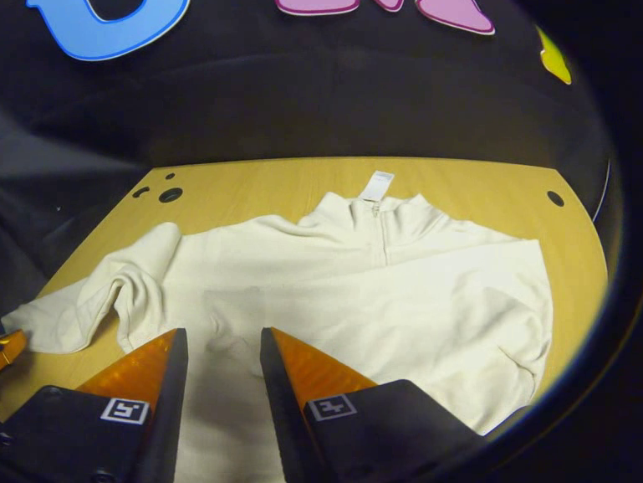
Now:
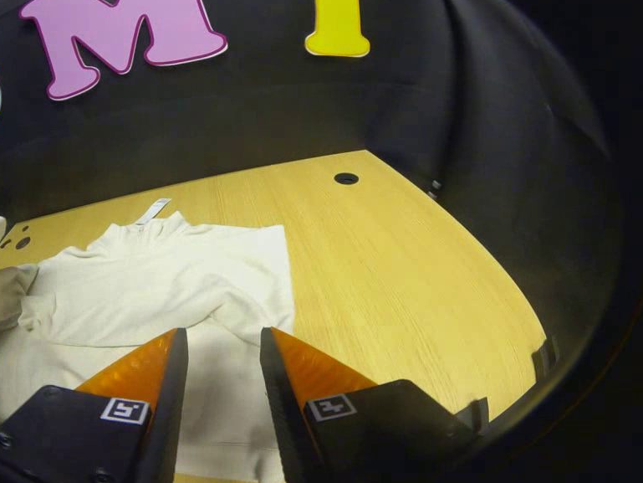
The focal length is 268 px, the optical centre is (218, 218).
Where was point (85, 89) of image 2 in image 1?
[337, 11]
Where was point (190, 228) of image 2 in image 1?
[453, 222]
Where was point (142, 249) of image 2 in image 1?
[393, 239]
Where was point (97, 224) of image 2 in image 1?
[291, 189]
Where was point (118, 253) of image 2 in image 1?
[355, 238]
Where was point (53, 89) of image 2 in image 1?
[287, 0]
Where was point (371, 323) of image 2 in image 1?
out of view
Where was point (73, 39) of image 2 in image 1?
out of view
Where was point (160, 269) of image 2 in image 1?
[428, 274]
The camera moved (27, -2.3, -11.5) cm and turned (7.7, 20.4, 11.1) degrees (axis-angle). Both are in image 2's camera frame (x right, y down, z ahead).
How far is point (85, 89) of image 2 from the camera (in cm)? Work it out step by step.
In image 1: (337, 11)
Lens distortion: too large to triangulate
Depth ≈ 43.2 cm
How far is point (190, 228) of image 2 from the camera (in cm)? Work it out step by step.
In image 1: (453, 222)
Lens distortion: too large to triangulate
Depth ≈ 50.4 cm
